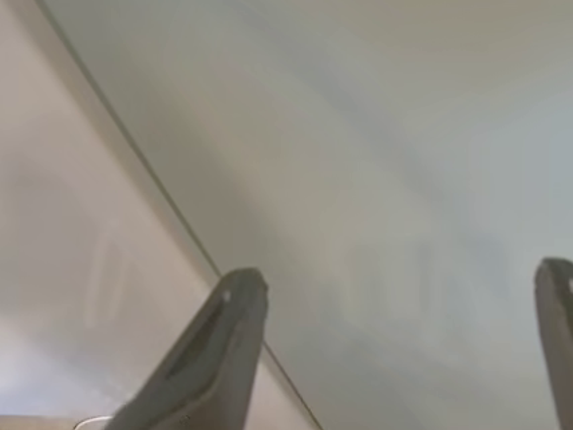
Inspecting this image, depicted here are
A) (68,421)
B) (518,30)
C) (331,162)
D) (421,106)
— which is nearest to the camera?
(518,30)

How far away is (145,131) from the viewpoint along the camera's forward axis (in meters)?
0.227

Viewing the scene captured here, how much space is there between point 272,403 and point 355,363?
7.5 centimetres

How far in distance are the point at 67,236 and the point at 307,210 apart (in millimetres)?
102

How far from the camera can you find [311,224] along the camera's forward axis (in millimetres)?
252

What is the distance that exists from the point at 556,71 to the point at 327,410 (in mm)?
256

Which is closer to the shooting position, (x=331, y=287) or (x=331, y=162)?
(x=331, y=162)

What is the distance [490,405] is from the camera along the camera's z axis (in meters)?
0.346

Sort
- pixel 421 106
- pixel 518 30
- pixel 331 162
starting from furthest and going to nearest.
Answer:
1. pixel 331 162
2. pixel 421 106
3. pixel 518 30

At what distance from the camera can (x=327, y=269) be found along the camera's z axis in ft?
0.894

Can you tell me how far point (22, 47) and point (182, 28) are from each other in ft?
0.172

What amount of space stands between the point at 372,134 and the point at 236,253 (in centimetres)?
8.9

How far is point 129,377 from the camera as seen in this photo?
0.376 metres

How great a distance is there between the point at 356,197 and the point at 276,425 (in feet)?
0.718

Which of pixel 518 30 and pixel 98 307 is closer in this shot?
pixel 518 30

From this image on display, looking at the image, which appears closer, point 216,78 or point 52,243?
point 216,78

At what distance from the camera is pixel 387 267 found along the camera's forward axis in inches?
10.42

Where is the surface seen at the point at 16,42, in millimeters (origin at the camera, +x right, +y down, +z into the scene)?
(-79, -52, 209)

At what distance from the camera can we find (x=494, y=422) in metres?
0.361

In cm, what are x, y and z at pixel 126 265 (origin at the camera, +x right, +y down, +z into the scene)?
(-6.6, 2.2, 29.4)

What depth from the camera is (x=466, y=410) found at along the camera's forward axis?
355 mm

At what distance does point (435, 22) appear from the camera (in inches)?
6.92

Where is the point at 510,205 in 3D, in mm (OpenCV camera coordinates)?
(81, -3, 226)
